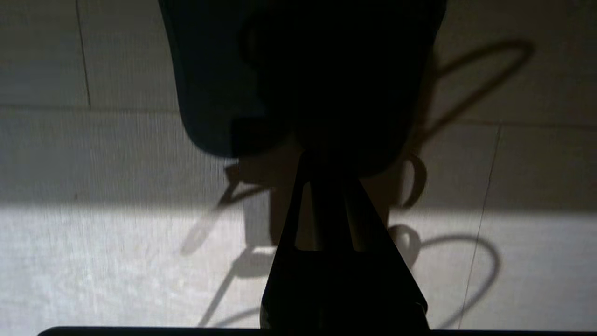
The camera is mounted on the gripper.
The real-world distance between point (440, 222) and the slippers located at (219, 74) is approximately 0.20 m.
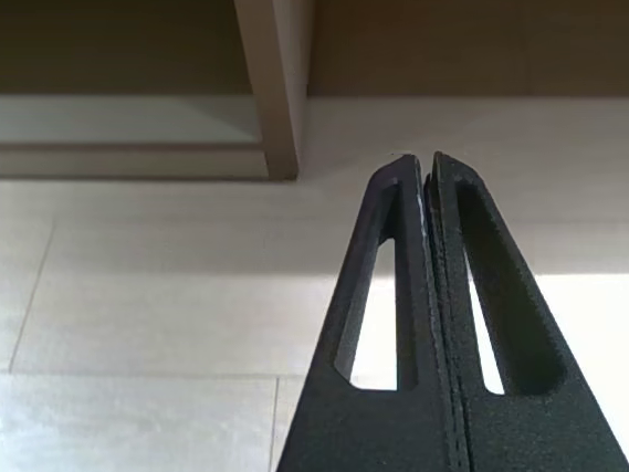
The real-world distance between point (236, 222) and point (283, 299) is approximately 0.12 m.
